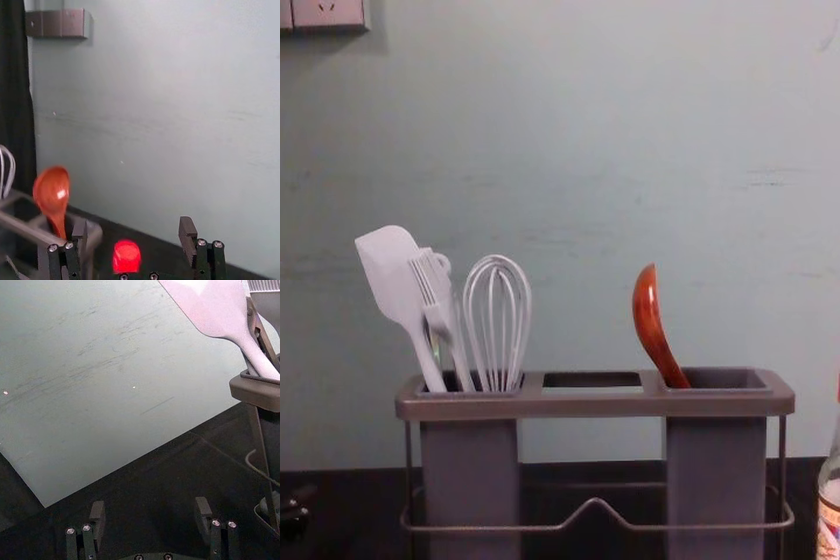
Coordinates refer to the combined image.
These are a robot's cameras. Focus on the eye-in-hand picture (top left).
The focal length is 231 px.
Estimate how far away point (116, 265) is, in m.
0.25
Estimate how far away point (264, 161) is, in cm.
67.5
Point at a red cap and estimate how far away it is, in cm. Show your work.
Location: (127, 256)
Opposite edges: (113, 256), (140, 256)
Size in the image = 140 - 113 = 27 px
Real size ≈ 3.1 cm
Distance from the camera = focal length × real size / size in the image = 231 × 3.1 / 27 = 26.5 cm
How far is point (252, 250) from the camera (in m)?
0.75
